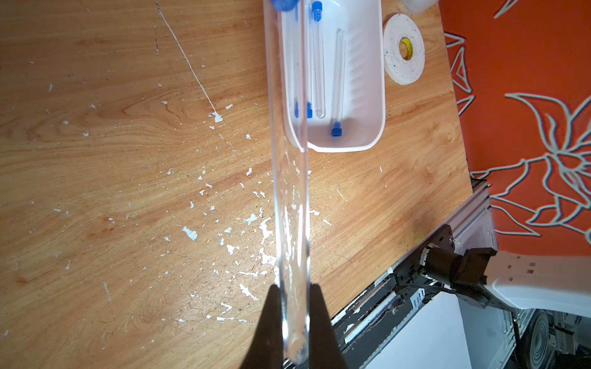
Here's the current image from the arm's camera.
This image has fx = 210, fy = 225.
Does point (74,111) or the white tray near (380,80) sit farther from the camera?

Probably the white tray near (380,80).

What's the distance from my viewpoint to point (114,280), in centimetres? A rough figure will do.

22 centimetres from the camera.

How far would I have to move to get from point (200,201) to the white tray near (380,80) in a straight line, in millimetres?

Straight line: 297 millimetres.

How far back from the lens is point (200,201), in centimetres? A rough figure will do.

Close to 26 centimetres.

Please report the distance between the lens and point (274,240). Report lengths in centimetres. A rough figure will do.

30 centimetres.

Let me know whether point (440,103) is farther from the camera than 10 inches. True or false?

True

